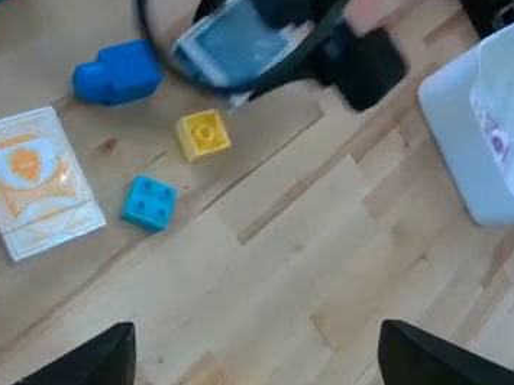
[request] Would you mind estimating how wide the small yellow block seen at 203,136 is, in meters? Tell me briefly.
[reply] The small yellow block seen at 203,136: about 0.04m.
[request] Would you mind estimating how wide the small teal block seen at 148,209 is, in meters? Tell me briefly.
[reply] The small teal block seen at 148,209: about 0.03m.
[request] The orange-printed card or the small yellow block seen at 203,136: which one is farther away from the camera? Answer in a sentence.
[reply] That would be the small yellow block.
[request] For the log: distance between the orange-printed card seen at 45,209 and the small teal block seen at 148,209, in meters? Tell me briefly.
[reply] Around 0.07m.
